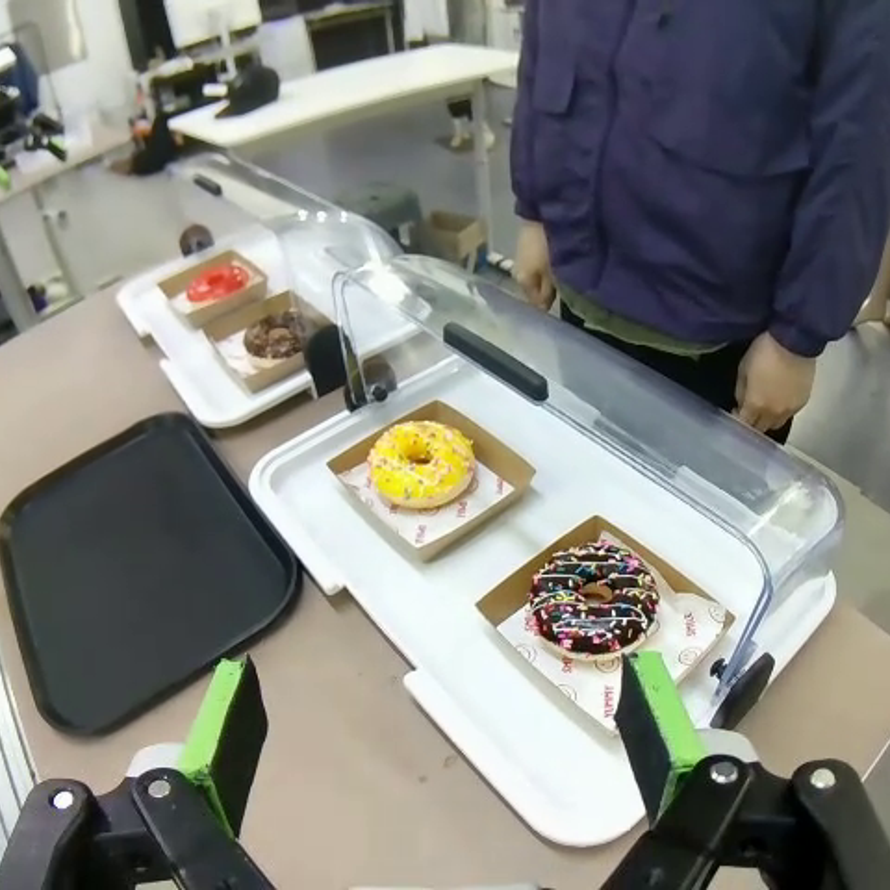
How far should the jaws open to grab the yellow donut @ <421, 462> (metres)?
0.091 metres.
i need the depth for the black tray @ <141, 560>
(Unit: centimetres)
56.6 centimetres.
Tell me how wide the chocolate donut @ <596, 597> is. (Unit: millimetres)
91 millimetres.
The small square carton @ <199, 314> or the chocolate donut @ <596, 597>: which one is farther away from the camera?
The small square carton.
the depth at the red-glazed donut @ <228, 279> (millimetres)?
882 millimetres.
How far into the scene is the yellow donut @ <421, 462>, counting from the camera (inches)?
23.7 inches.
